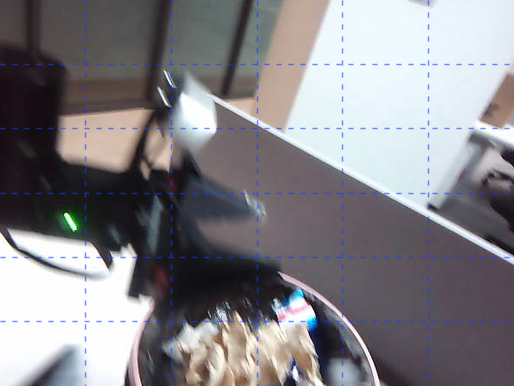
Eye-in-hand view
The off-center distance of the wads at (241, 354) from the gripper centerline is 0.2 in to the right.
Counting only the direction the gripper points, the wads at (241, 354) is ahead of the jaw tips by 6.9 in.
